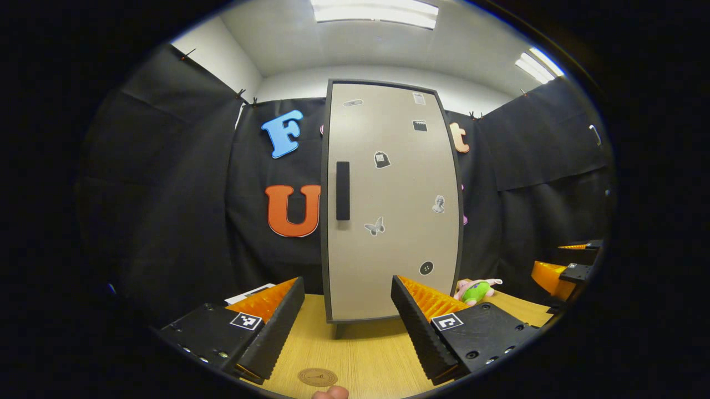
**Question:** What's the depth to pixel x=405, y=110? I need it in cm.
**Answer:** 44.3 centimetres

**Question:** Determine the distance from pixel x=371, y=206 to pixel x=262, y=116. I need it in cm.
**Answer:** 101.9 centimetres

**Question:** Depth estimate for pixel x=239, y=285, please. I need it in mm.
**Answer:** 719 millimetres

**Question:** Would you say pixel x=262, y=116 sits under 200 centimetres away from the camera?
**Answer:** yes

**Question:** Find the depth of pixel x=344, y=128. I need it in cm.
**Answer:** 42.5 centimetres

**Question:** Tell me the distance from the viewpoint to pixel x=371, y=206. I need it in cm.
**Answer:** 41.0 centimetres

